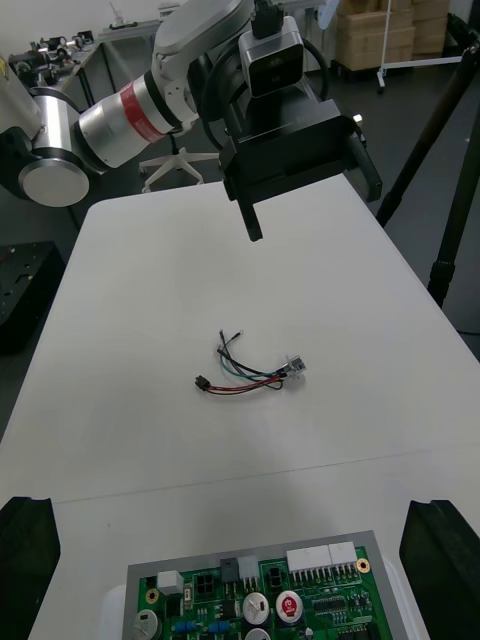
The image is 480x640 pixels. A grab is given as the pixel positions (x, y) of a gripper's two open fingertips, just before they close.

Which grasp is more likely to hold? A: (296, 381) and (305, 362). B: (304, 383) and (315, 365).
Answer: A

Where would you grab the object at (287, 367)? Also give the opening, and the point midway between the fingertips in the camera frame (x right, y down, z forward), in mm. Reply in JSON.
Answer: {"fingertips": [[289, 355], [305, 388]], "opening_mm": 68, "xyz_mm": [95, 76, 600]}

